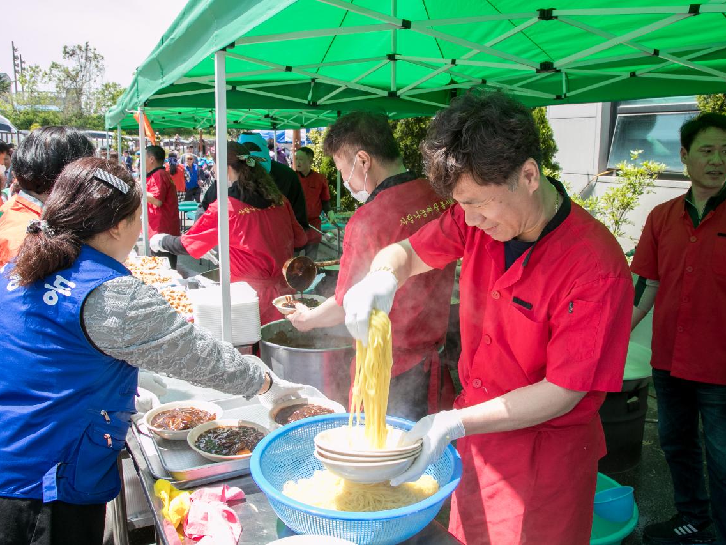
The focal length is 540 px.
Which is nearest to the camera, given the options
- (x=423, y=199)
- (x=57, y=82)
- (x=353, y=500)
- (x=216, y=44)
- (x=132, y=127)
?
(x=353, y=500)

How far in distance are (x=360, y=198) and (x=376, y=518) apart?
1883 mm

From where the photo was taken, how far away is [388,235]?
8.70 feet

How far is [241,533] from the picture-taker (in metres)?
1.71

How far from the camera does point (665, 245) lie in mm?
3083

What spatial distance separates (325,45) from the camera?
4.56 m

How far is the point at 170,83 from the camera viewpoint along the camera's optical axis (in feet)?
10.2

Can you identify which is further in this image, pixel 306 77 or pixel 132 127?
pixel 132 127

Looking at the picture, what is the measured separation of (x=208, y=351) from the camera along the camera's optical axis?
188 centimetres

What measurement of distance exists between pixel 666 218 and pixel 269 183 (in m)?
2.78

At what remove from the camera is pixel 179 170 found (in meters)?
15.1

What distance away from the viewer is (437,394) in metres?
2.89

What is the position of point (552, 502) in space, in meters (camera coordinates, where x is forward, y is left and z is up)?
(1.73, -0.61, -0.74)

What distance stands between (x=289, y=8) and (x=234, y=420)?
2379 millimetres

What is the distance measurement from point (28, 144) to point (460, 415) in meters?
2.60

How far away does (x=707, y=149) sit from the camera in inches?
115

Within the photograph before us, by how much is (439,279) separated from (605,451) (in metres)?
1.18

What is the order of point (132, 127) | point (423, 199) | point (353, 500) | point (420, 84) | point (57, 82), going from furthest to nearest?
point (57, 82), point (132, 127), point (420, 84), point (423, 199), point (353, 500)

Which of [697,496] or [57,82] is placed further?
[57,82]

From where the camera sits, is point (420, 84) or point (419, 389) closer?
point (419, 389)

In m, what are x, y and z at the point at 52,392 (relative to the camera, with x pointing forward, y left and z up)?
(1.63, 0.95, -0.37)

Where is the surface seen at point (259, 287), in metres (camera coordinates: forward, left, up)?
(4.28, 0.83, -0.12)

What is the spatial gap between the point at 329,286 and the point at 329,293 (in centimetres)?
9
